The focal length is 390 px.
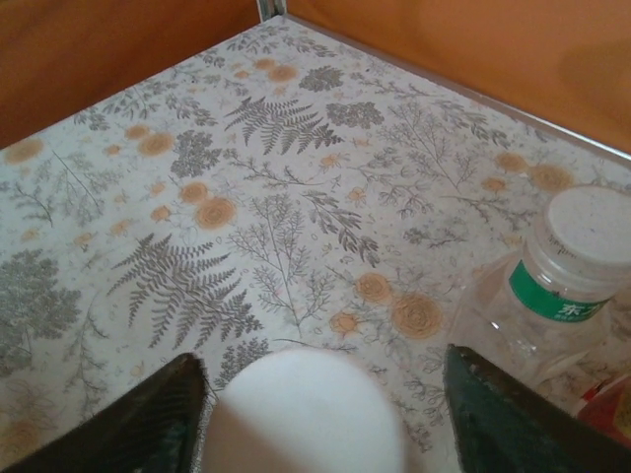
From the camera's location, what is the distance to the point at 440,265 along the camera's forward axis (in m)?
0.322

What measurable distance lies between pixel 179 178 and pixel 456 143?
301mm

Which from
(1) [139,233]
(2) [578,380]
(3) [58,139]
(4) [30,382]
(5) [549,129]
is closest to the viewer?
(2) [578,380]

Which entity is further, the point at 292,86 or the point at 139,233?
the point at 292,86

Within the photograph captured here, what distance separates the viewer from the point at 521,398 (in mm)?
65

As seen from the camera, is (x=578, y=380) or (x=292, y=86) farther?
(x=292, y=86)

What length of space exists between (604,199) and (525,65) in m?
0.361

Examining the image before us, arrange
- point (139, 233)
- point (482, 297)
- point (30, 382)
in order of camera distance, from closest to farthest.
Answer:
point (482, 297), point (30, 382), point (139, 233)

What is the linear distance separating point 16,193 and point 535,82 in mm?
601

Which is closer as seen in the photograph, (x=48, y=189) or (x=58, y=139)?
(x=48, y=189)

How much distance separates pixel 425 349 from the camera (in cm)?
28.1

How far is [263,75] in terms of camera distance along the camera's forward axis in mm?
527

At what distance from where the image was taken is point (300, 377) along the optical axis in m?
0.078

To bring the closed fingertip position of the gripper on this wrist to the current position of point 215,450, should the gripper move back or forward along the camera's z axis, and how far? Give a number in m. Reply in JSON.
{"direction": "back", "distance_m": 0.023}

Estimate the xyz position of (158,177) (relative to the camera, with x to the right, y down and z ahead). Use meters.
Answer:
(-0.175, -0.069, 0.421)

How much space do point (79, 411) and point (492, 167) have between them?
0.416 meters

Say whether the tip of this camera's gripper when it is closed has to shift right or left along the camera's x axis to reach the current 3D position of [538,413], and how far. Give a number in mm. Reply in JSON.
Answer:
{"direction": "right", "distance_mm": 33}

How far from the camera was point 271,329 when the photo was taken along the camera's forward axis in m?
0.301

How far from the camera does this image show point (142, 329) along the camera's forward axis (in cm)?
31.1

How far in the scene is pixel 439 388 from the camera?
0.263 metres

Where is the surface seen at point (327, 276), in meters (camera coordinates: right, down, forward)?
(0.009, 0.031, 0.326)

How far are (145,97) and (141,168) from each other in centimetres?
15.0

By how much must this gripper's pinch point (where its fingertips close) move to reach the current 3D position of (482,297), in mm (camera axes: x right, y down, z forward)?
(84, -3, 103)

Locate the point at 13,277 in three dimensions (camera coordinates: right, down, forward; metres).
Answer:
(-0.285, 0.035, 0.356)

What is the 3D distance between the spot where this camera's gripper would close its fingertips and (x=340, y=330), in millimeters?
204

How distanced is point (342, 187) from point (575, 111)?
276 millimetres

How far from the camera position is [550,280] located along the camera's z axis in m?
0.152
